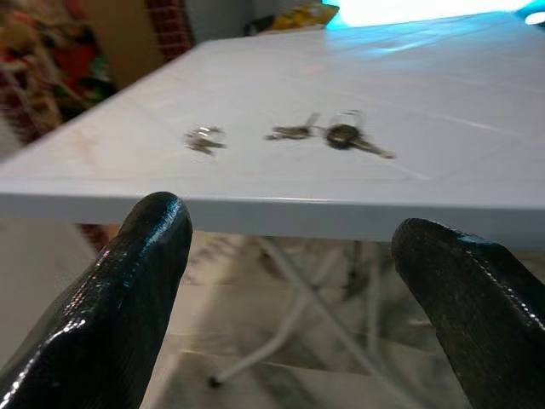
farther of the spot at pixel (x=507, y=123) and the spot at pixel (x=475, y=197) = The spot at pixel (x=507, y=123).
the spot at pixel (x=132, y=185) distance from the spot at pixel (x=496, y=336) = 38.2 cm.
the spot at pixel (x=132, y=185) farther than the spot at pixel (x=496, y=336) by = 32.1 cm.
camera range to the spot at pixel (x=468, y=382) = 7.3 cm.
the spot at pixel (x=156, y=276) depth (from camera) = 7.5 cm.
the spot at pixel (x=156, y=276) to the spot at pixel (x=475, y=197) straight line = 26.7 cm.
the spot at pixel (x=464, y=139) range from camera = 34.0 cm.
